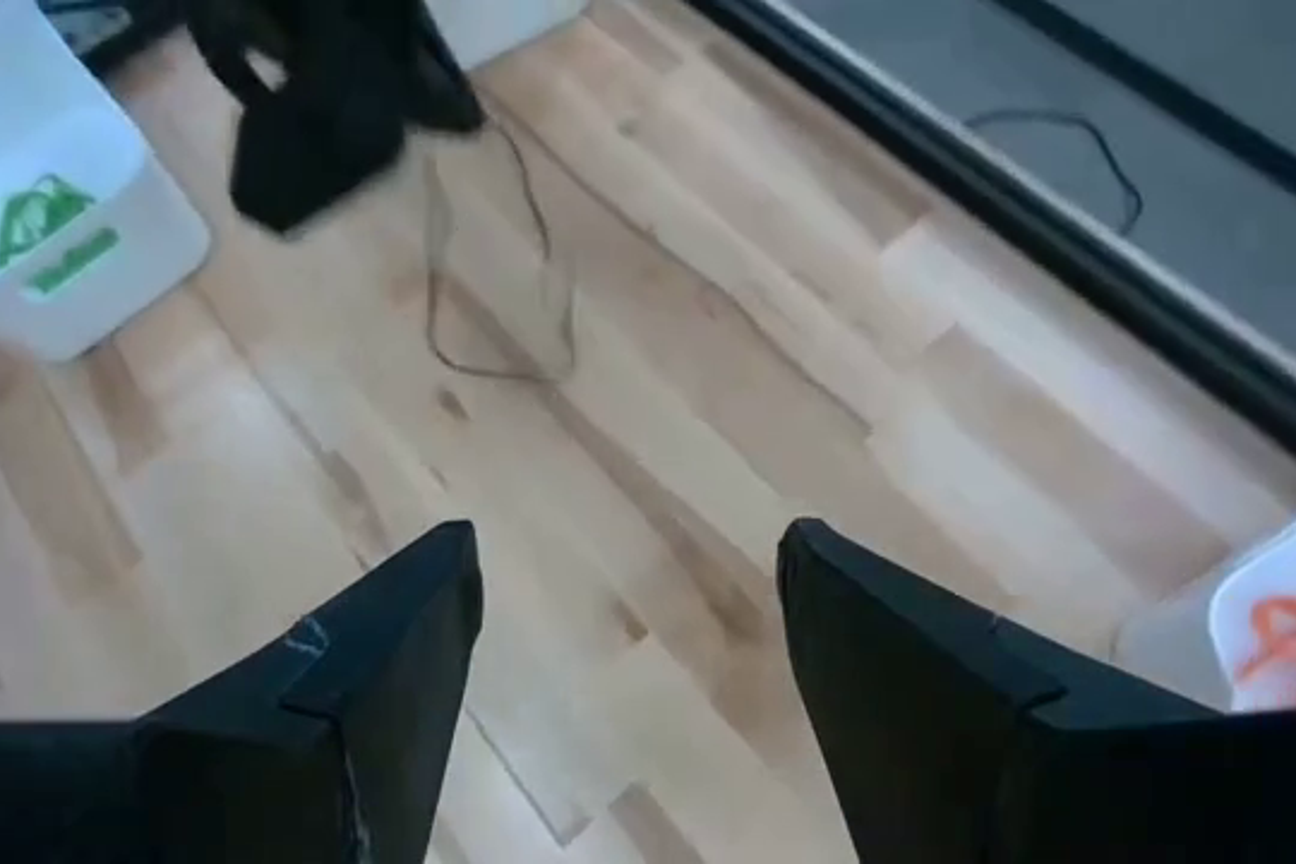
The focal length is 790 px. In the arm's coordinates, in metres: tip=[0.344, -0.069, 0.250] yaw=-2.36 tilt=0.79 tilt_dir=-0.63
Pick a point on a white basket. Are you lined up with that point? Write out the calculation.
White basket: at (68, 236)
Going straight down, the gripper lands at: (686, 704)
Offset right in the image ≈ -0.292 m
Offset up in the image ≈ 0.217 m
Image right, in the arm's axes = (cos(yaw), sin(yaw)) = (cos(-2.36), sin(-2.36)) = (-0.710, -0.704)
Image up, in the arm's axes = (-sin(yaw), cos(yaw)) = (0.704, -0.710)
Move = offset right × image right + offset up × image up = -0.292 × (-0.710, -0.704) + 0.217 × (0.704, -0.710) = (0.360, 0.051) m
New position = tip + move = (0.344, -0.069) + (0.360, 0.051) = (0.704, -0.018) m
Length of the move = √(0.360² + 0.051²) = 0.364 m
Lined up (within 0.02 m)? 0.364 ≥ 0.02, so no
